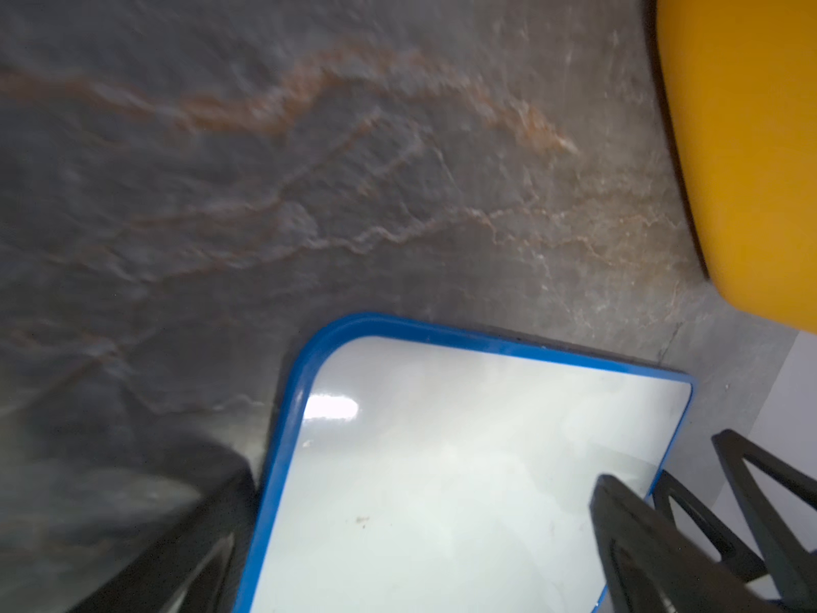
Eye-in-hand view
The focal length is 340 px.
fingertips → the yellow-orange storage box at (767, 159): 16cm.
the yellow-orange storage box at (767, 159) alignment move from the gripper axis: 13cm right, 8cm up.
